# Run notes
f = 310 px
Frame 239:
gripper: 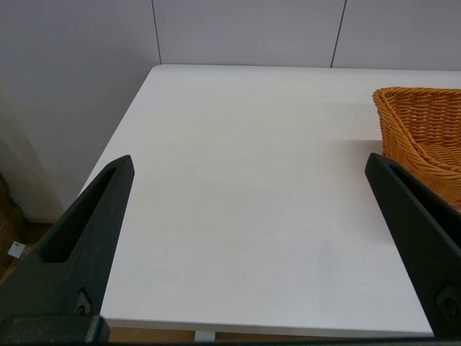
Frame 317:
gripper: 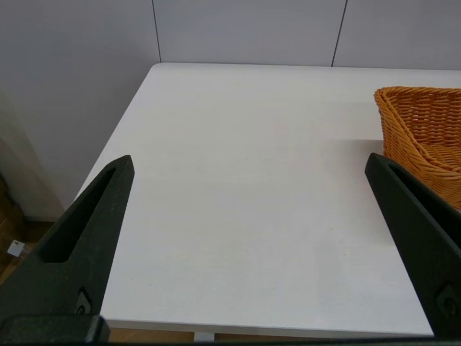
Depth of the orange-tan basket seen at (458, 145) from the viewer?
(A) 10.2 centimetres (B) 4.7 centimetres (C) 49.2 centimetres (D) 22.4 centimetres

C

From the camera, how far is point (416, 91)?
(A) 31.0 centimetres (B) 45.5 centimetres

B

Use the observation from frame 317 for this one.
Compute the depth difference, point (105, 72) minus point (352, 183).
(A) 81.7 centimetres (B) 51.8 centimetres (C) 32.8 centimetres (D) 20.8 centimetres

C

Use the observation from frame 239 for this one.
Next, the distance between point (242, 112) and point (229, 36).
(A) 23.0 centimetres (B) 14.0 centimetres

A

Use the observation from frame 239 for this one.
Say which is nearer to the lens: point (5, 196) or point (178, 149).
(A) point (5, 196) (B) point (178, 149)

B

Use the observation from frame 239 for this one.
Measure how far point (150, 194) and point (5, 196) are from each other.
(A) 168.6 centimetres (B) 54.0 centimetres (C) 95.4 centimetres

C

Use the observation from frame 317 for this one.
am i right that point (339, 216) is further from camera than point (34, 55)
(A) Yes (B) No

B

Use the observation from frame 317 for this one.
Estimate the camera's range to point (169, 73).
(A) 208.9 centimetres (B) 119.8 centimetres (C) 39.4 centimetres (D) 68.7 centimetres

D

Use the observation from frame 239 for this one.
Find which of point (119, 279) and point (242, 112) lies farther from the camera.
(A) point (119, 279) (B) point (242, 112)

B

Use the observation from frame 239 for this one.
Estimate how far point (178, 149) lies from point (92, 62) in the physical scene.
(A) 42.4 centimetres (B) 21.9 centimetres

A

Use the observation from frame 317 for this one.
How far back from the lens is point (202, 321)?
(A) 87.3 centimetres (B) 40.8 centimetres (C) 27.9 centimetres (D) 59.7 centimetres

C

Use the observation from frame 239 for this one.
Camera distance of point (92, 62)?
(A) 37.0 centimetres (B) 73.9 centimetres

B

